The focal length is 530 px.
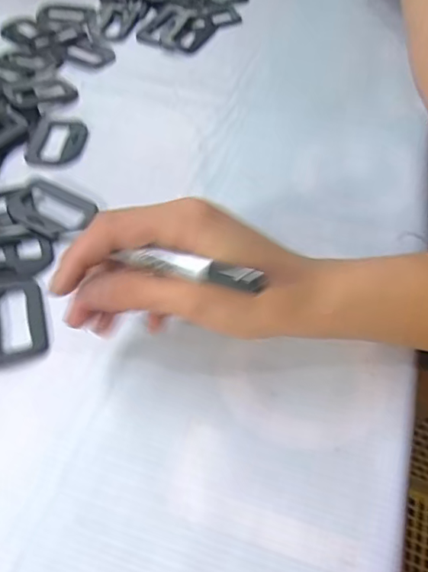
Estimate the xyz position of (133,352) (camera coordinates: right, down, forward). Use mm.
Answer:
(-46, 38, 300)

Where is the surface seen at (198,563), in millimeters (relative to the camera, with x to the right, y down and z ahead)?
(-7, 124, 229)

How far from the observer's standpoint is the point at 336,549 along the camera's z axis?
0.764 feet

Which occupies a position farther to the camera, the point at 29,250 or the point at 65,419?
the point at 29,250

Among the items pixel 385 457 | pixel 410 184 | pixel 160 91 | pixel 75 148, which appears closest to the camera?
pixel 385 457

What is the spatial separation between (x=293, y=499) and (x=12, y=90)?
411 mm

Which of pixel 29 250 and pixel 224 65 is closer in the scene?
pixel 29 250

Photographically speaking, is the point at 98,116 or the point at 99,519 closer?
the point at 99,519

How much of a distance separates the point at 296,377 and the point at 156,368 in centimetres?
7.8

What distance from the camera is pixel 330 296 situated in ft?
0.81

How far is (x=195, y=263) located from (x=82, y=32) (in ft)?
1.40

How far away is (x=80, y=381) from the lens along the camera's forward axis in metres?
0.29

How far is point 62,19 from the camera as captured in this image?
0.57m

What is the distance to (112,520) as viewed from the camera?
0.794ft

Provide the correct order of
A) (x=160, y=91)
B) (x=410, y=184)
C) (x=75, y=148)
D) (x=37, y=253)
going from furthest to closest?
(x=160, y=91)
(x=75, y=148)
(x=410, y=184)
(x=37, y=253)

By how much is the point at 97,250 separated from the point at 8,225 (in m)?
0.15

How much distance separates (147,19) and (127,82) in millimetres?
112

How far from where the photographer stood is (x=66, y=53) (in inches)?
20.33

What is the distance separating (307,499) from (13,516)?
0.14 metres

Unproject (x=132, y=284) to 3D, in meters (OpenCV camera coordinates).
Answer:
(-0.039, -0.001, 0.249)

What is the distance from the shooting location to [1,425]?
27.4 cm

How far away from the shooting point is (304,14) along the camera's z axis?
55.1cm

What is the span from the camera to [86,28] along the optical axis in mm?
556
